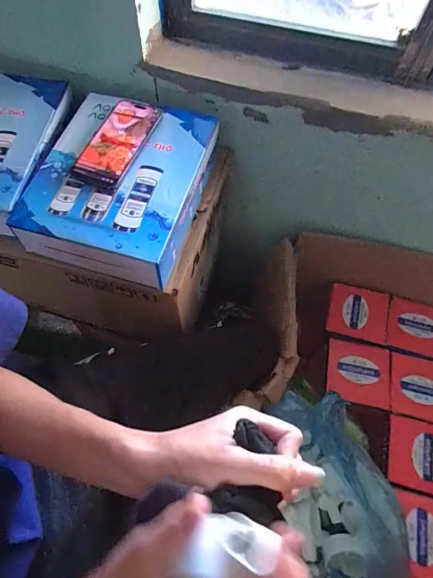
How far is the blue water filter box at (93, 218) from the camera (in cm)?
55.3
